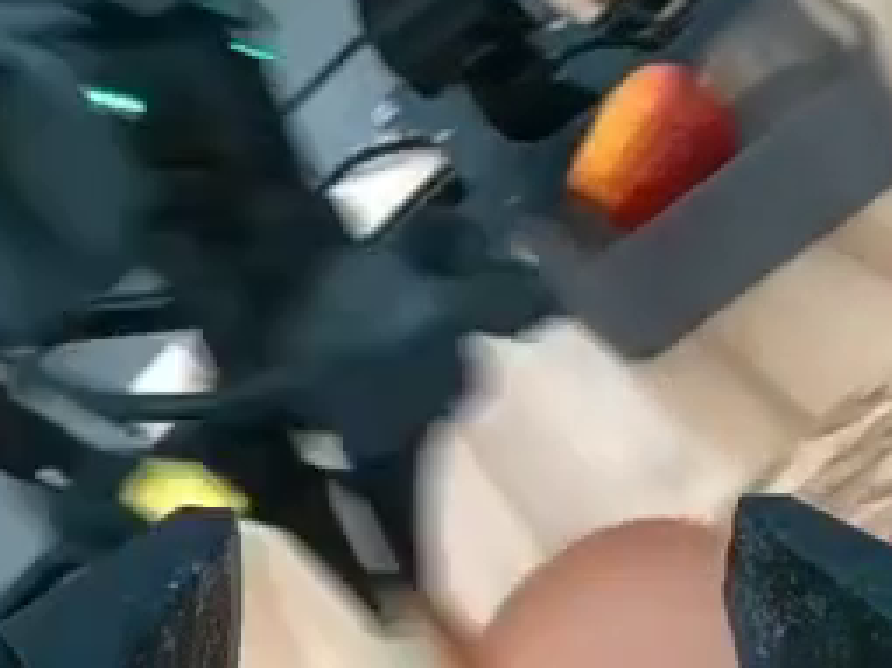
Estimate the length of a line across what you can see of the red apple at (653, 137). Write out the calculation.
Physical span ≈ 8.8 cm
Endpoints: (579, 202), (712, 88)
Span in the image = √((712 - 579)² + (202 - 88)²) = 175 px
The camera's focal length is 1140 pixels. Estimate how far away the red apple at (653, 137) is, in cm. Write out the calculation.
Depth = focal length · physical span / span in the image = 1140 · 8.8 / 175 = 57.3 cm
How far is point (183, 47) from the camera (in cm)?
31.3
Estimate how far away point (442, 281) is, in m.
0.32
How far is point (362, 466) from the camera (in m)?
0.36
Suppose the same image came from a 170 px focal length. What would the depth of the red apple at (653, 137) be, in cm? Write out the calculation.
Depth = focal length · physical span / span in the image = 170 · 8.8 / 175 = 8.5 cm
